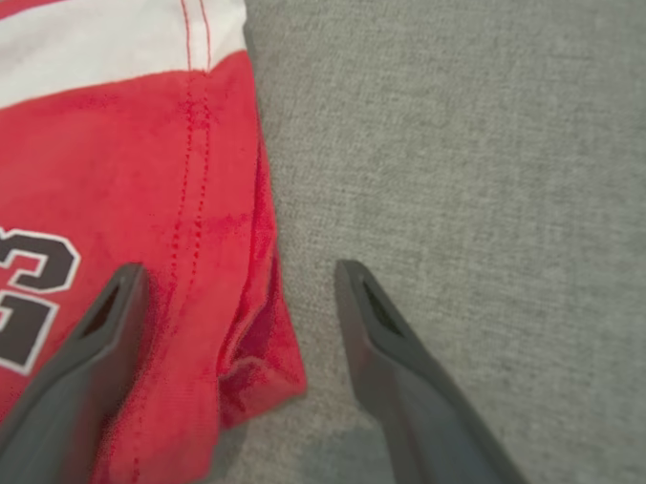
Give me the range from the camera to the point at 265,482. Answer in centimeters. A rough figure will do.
Looks like 9 centimeters.
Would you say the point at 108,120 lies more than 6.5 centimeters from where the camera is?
Yep
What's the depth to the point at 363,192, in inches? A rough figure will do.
5 inches from the camera.
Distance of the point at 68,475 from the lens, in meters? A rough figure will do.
0.06 meters.
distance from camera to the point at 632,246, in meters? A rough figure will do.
The depth is 0.11 meters.
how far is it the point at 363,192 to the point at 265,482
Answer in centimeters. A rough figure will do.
Just about 7 centimeters.
